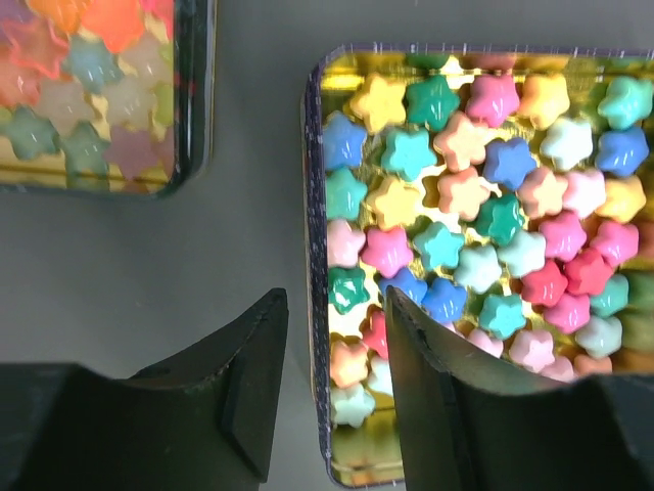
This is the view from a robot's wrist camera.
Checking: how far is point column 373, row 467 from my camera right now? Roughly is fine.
7in
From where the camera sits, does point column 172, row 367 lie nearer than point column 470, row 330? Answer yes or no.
Yes
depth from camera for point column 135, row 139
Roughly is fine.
6in
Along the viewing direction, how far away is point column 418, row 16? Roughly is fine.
7in
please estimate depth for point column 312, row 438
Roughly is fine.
9in
